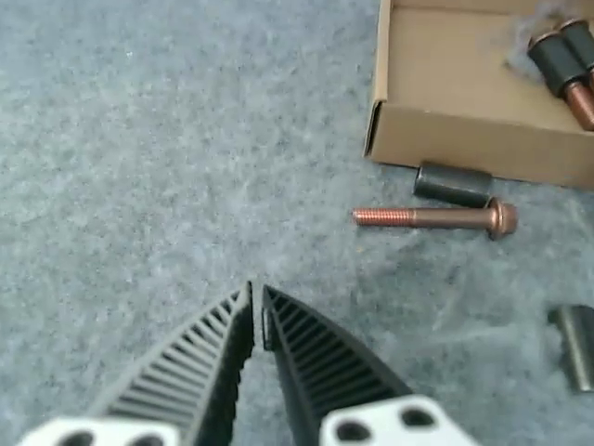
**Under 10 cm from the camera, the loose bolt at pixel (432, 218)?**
no

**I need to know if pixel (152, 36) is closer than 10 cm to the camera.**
no

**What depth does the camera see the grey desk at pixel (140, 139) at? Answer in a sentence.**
Looking through the camera, the grey desk at pixel (140, 139) is about 23.0 cm away.

